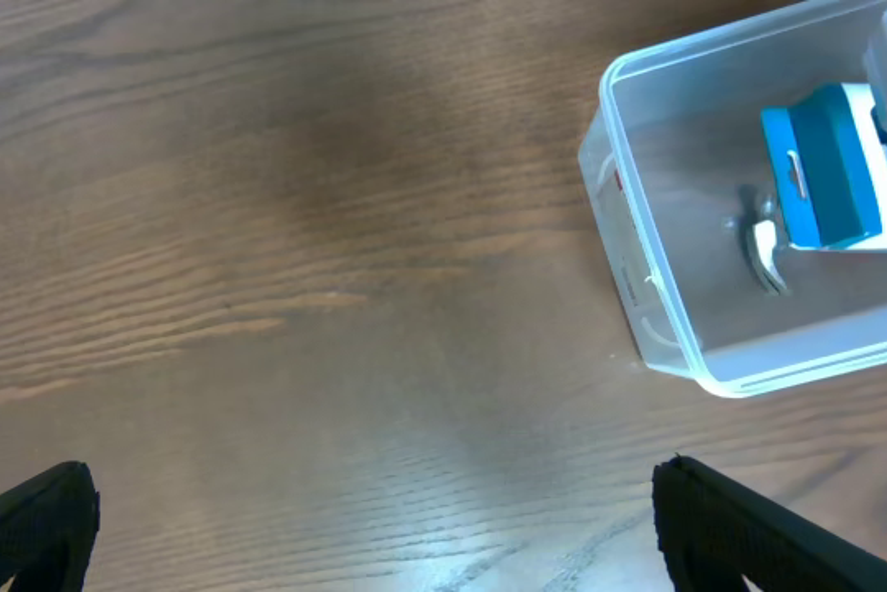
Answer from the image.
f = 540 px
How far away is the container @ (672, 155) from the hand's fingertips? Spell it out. Thirty-six centimetres
